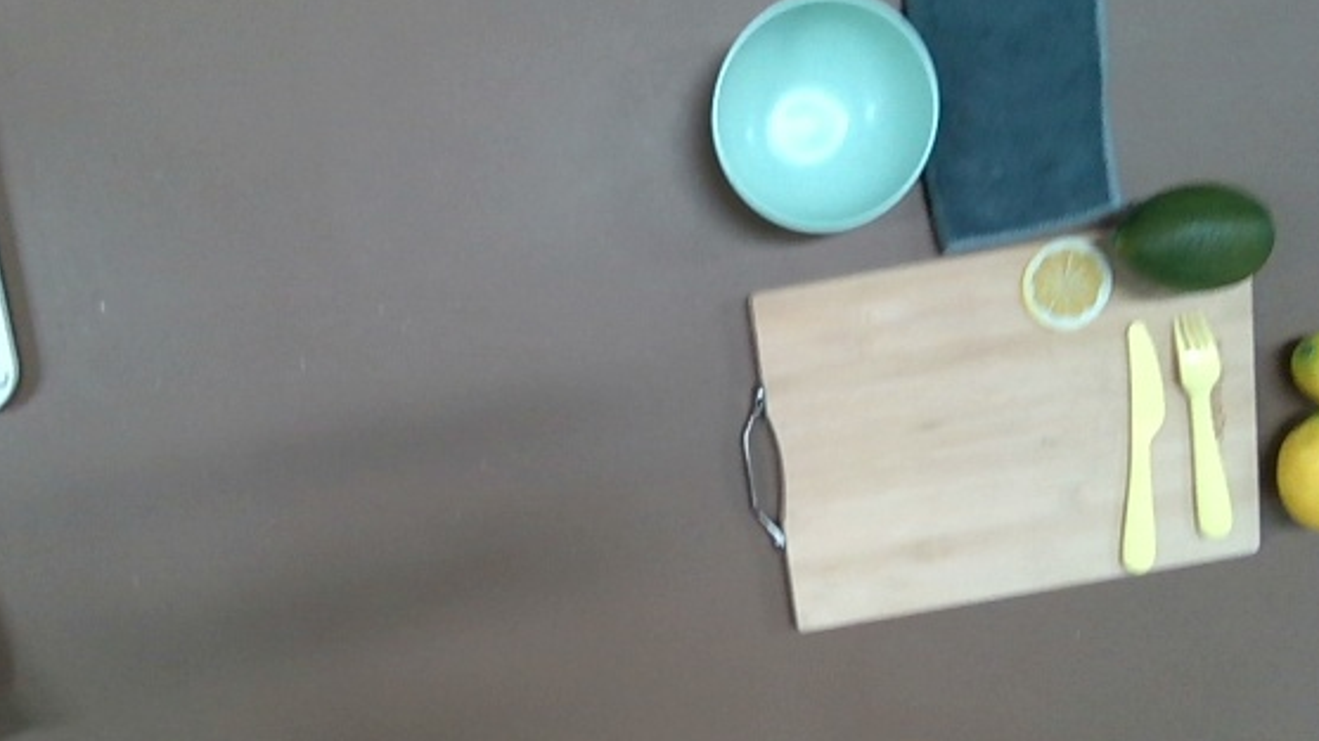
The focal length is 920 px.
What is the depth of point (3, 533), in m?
0.63
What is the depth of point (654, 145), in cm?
58.6
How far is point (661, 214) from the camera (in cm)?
59.5
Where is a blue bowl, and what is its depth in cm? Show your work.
Pixel: (825, 98)
Edge pixels: (713, 111), (938, 111)
Apparent span = 938 - 713 = 225 px
Actual span ≈ 13.3 cm
Distance = focal length · actual span / apparent span = 920 · 13.3 / 225 = 54.4 cm
